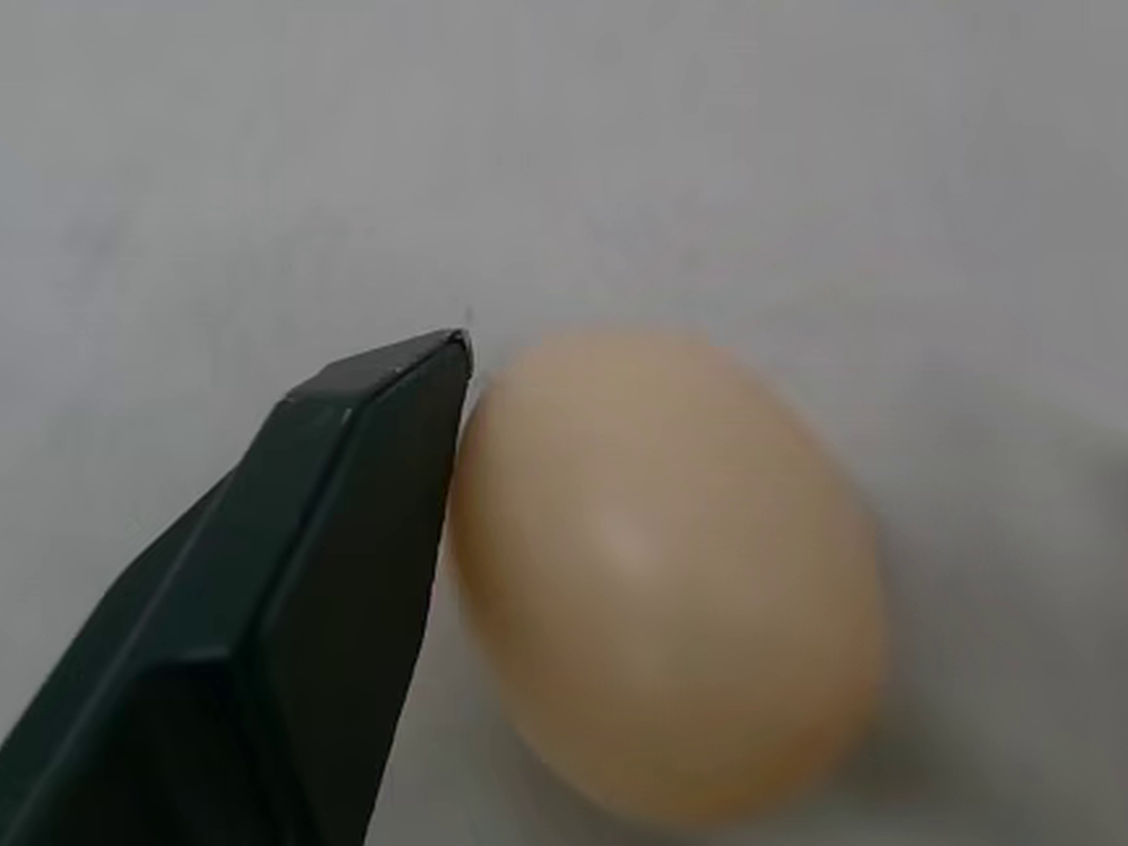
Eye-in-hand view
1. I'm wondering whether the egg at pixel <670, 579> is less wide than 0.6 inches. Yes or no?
no
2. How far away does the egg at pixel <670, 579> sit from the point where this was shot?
It's 3.2 inches away.
